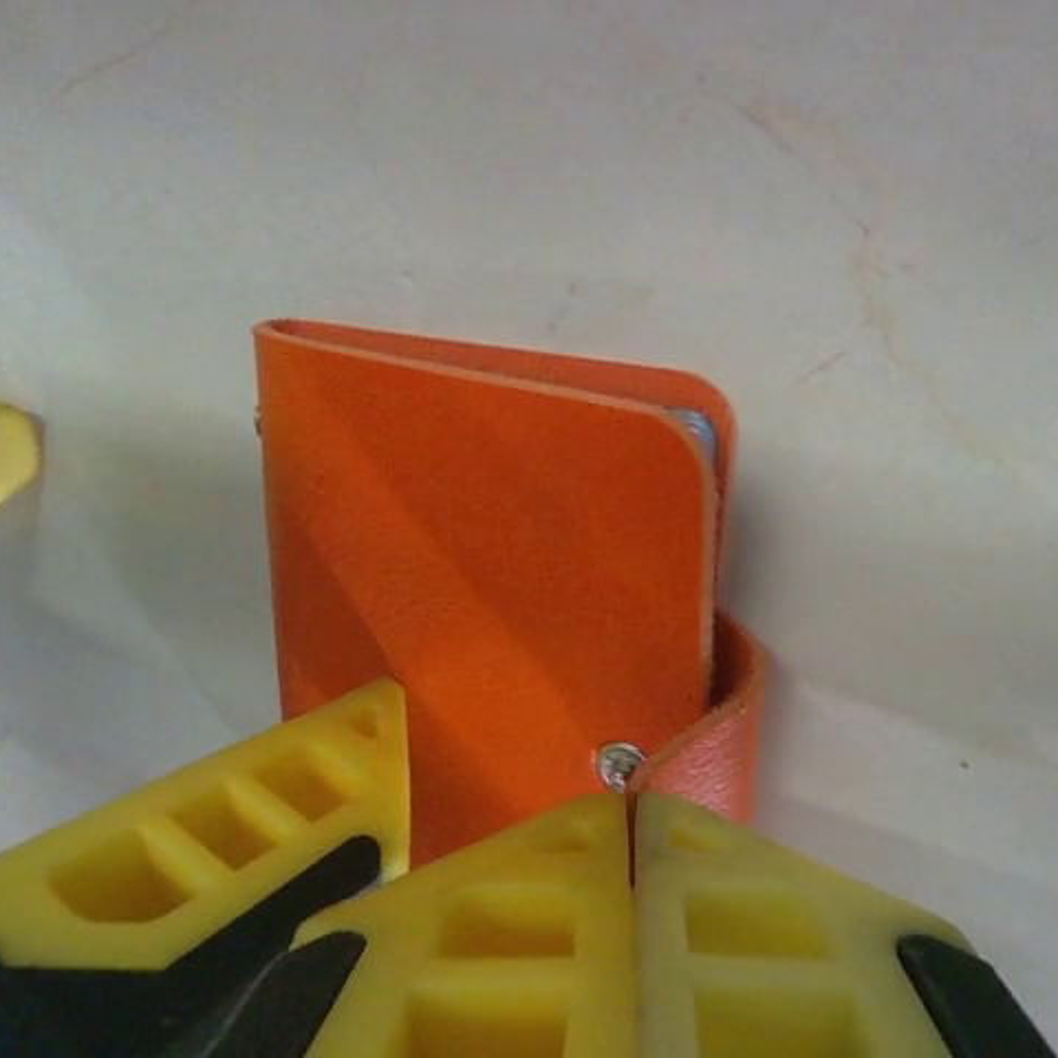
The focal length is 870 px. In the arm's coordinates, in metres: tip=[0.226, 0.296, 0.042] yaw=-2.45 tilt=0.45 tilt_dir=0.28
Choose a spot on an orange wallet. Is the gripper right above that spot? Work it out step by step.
Orange wallet: pixel (499, 519)
Spot straight below the gripper: (679, 770)
Offset right in the image: about -0.025 m
Offset up in the image: about 0.029 m
Image right, in the arm's axes = (cos(yaw), sin(yaw)) = (cos(-2.45), sin(-2.45)) = (-0.770, -0.638)
Image up, in the arm's axes = (-sin(yaw), cos(yaw)) = (0.638, -0.770)
Move = offset right * image right + offset up * image up = -0.025 * (-0.770, -0.638) + 0.029 * (0.638, -0.770) = (0.038, -0.006) m
Goal = tip + move = (0.226, 0.296) + (0.038, -0.006) = (0.264, 0.290) m
Length of the move = sqrt(0.038^2 + (-0.006)^2) = 0.038 m
Lined up (within 0.02 m)? 0.038 >= 0.02, so no
